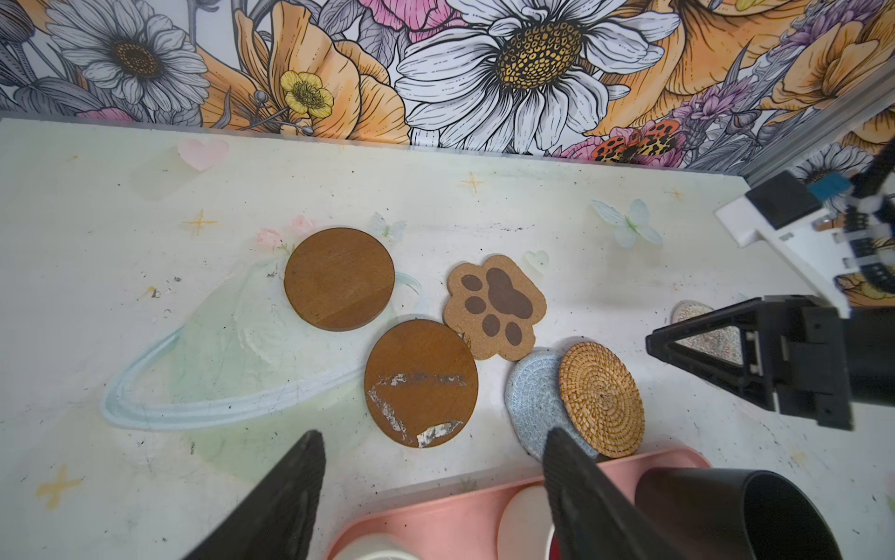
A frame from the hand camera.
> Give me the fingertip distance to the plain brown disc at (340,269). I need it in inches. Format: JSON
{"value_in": 10.3}
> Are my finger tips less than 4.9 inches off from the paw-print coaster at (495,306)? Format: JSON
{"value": false}
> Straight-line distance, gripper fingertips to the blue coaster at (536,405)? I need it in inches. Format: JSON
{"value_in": 10.1}
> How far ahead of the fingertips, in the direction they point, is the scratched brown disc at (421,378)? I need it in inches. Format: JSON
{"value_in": 6.4}
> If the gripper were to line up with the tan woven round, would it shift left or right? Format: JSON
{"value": "right"}
